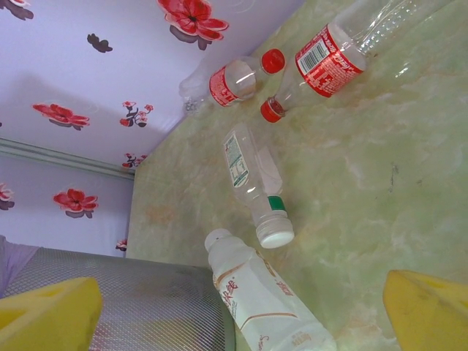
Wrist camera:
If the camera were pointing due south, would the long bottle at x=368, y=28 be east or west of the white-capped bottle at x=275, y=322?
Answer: west
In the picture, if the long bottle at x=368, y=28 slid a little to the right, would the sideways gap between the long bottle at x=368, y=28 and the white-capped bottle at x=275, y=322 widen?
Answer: yes
